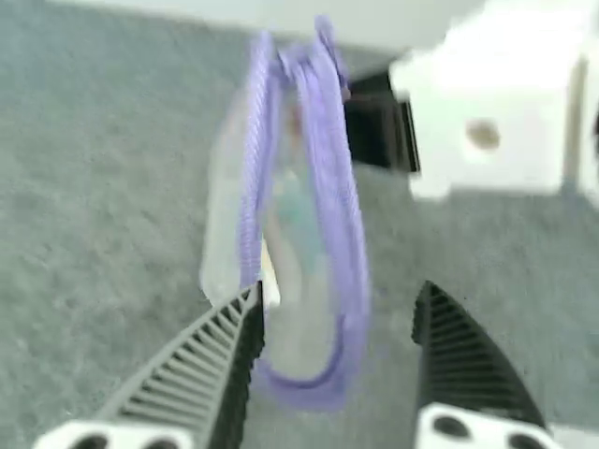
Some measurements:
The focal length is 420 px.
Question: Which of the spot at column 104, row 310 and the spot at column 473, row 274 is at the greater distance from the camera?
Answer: Between the spot at column 104, row 310 and the spot at column 473, row 274, the more distant from the lens is the spot at column 473, row 274.

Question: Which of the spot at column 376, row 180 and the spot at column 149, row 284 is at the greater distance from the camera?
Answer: Between the spot at column 376, row 180 and the spot at column 149, row 284, the more distant from the lens is the spot at column 376, row 180.

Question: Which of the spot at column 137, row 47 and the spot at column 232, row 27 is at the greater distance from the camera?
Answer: Between the spot at column 137, row 47 and the spot at column 232, row 27, the more distant from the lens is the spot at column 232, row 27.

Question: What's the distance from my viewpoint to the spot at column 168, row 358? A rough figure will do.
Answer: Measured from the camera, the spot at column 168, row 358 is 9 cm away.

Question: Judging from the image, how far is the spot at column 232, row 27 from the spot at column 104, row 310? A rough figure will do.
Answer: The estimated distance from the spot at column 104, row 310 to the spot at column 232, row 27 is 28 cm.

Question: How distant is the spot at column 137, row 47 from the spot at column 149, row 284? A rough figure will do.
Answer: The straight-line distance between the spot at column 149, row 284 and the spot at column 137, row 47 is 20 cm.

